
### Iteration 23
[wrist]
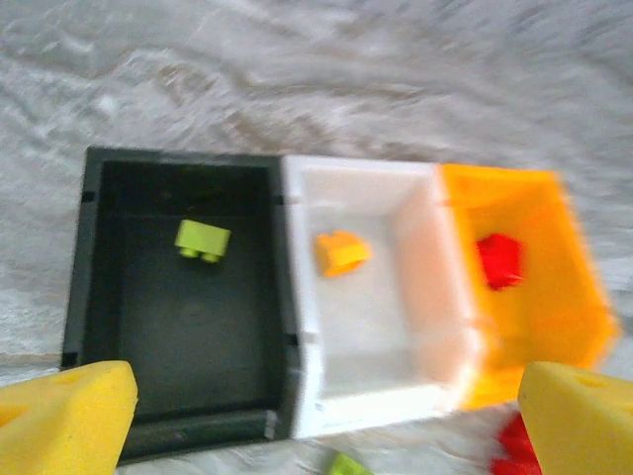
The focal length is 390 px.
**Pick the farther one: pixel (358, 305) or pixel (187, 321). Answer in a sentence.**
Pixel (358, 305) sits farther back.


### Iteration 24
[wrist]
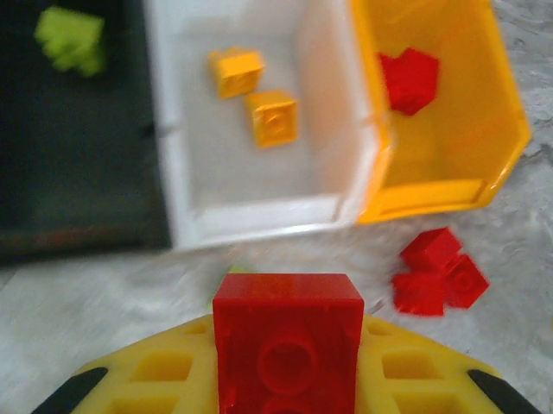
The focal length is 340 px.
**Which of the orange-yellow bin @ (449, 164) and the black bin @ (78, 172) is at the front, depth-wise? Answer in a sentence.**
It's the black bin.

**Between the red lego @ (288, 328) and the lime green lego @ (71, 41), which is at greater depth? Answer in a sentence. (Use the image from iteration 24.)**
The lime green lego, it's more distant.

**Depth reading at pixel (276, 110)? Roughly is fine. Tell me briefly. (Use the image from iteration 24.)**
Roughly 24 centimetres.

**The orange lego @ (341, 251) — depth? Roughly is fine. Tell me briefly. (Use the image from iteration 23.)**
30 centimetres.

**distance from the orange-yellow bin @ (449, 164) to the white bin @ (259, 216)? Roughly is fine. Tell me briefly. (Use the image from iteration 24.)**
Around 18 centimetres.

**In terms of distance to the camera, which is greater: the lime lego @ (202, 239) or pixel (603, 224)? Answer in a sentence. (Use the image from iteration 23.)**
It would be pixel (603, 224).

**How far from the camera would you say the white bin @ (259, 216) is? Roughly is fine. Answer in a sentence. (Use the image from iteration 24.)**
That's 21 centimetres.

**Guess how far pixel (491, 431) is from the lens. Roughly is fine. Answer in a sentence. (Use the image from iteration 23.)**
I'd say 31 centimetres.

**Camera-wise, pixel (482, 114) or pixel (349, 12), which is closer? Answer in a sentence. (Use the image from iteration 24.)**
Pixel (349, 12) is closer to the camera.

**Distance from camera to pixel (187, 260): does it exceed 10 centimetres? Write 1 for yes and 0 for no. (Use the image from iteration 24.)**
1

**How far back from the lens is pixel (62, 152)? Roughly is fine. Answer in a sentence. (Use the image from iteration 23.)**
It's 30 centimetres away.

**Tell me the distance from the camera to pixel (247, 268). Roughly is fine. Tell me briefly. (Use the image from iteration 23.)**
Around 31 centimetres.

